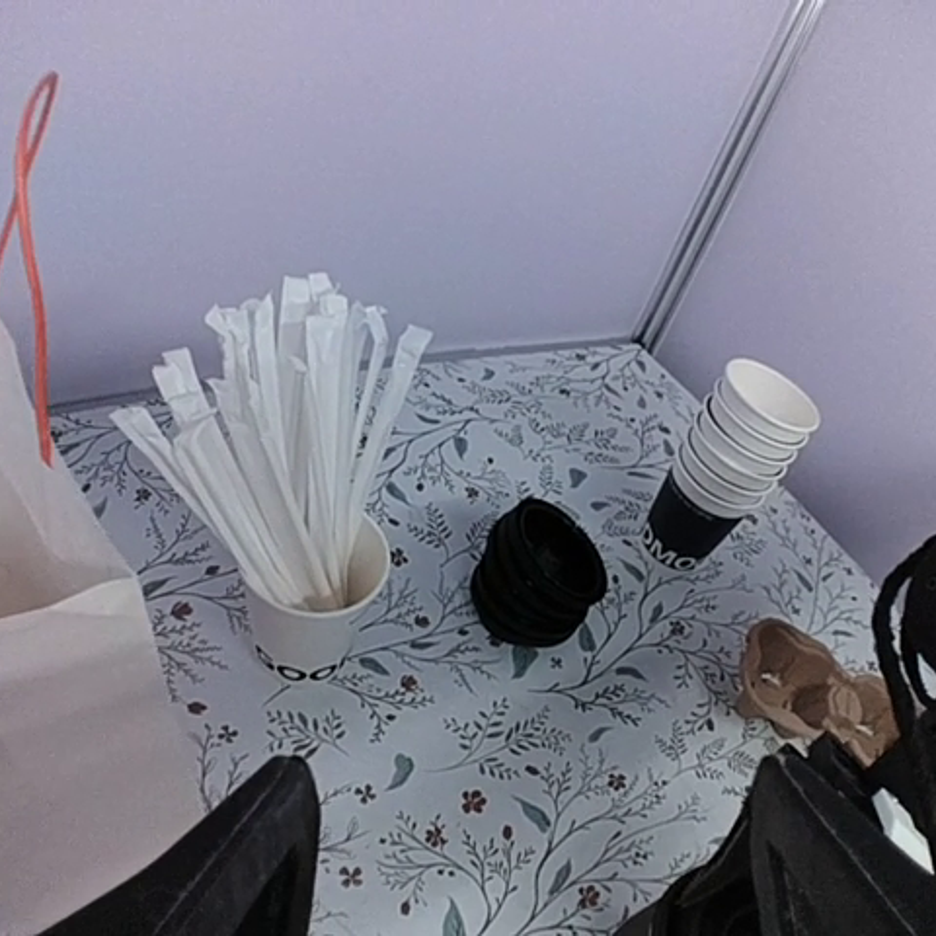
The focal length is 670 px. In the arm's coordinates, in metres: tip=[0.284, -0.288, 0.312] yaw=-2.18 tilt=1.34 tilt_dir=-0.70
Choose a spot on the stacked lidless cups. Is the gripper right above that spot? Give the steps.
Stacked lidless cups: pixel (734, 468)
Going straight down, the gripper lands: below the picture
Gap right in the picture: about 0.222 m
Gap up in the picture: about 0.340 m
Picture right, in the arm's axes = (cos(yaw), sin(yaw)) = (cos(-2.18), sin(-2.18)) = (-0.572, -0.820)
Picture up, in the arm's axes = (-sin(yaw), cos(yaw)) = (0.820, -0.572)
Move = gap right * picture right + gap up * picture up = 0.222 * (-0.572, -0.820) + 0.340 * (0.820, -0.572) = (0.152, -0.377) m
Target = tip + move = (0.284, -0.288) + (0.152, -0.377) = (0.436, -0.665) m
Distance to move = sqrt(0.152^2 + (-0.377)^2) = 0.406 m
Lined up (within 0.02 m)? 0.406 >= 0.02, so no
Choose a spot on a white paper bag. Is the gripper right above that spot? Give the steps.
White paper bag: pixel (12, 741)
Going straight down, the gripper lands: below the picture
Gap right in the picture: about -0.118 m
Gap up in the picture: about 0.012 m
Picture right, in the arm's axes = (cos(yaw), sin(yaw)) = (cos(-2.18), sin(-2.18)) = (-0.572, -0.820)
Picture up, in the arm's axes = (-sin(yaw), cos(yaw)) = (0.820, -0.572)
Move = gap right * picture right + gap up * picture up = -0.118 * (-0.572, -0.820) + 0.012 * (0.820, -0.572) = (0.077, 0.090) m
Target = tip + move = (0.284, -0.288) + (0.077, 0.090) = (0.361, -0.198) m
Distance to move = sqrt(0.077^2 + 0.090^2) = 0.118 m
Lined up (within 0.02 m)? 0.118 >= 0.02, so no
